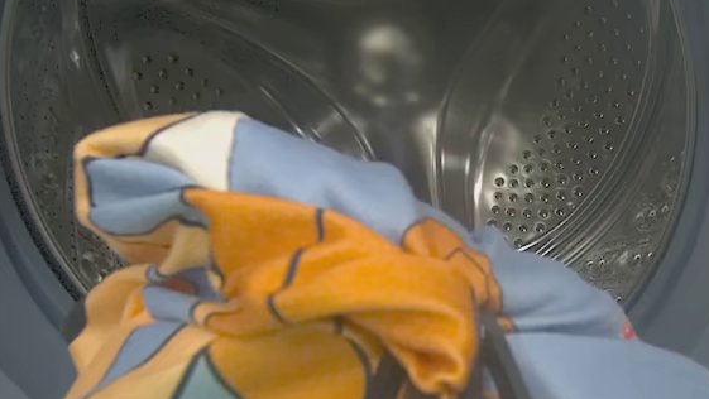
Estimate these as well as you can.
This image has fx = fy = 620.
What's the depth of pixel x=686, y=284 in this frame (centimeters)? It's 22.8 cm away.
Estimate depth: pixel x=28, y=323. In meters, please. The camera is 0.262 m from pixel x=28, y=323.
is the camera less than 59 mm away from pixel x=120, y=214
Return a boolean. false
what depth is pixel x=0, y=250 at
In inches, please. Its depth is about 10.1 in.
